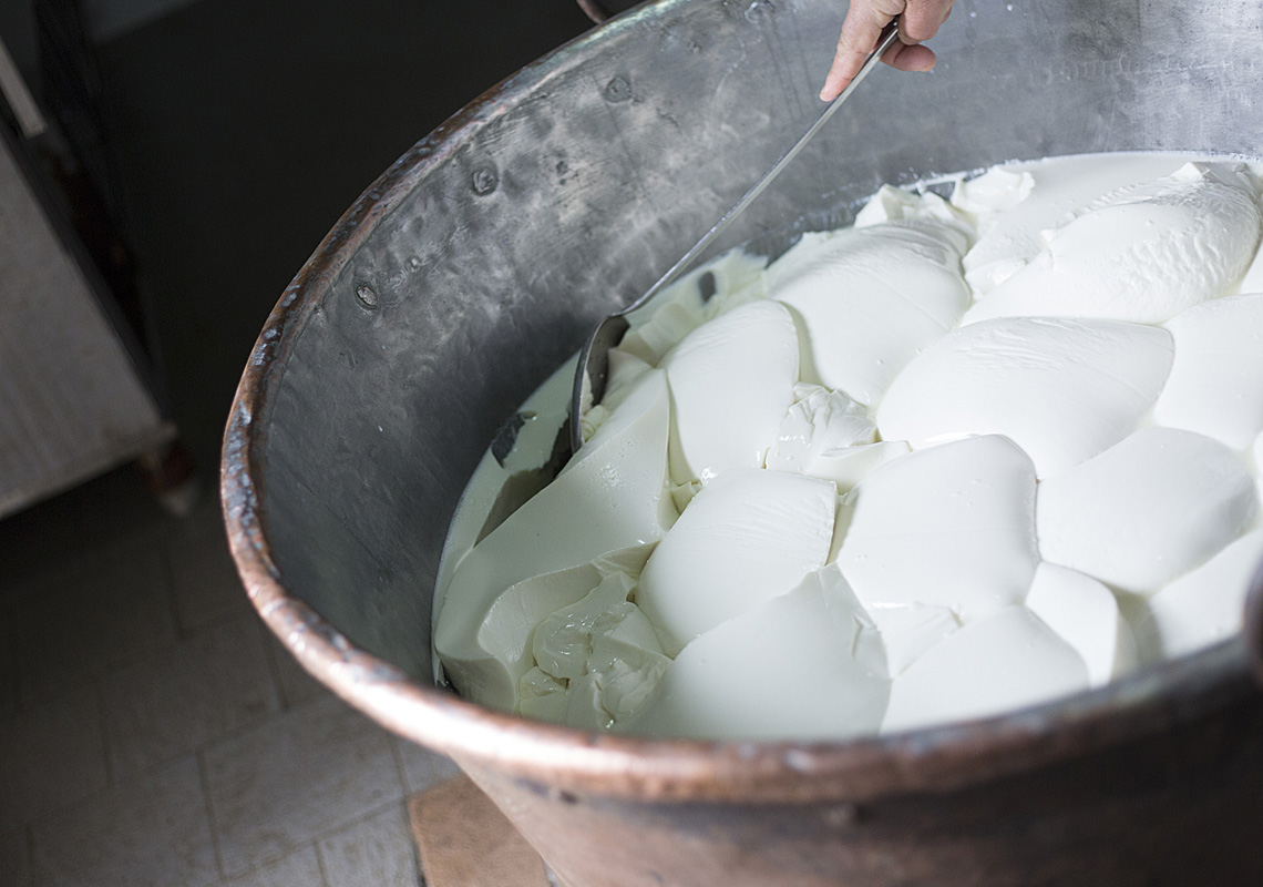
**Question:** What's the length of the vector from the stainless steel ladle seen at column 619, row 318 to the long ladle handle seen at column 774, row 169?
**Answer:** 6.3 in

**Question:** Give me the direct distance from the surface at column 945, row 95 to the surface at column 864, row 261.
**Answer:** 7.2 in

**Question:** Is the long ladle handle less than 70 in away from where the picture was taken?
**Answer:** yes

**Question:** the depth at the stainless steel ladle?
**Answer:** 43.7 in

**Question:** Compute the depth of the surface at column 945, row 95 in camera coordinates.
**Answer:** 45.4 in

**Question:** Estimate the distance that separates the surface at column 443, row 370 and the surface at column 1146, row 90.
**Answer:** 22.2 in

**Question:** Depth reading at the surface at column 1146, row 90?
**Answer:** 43.4 in

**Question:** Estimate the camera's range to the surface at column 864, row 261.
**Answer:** 41.9 in

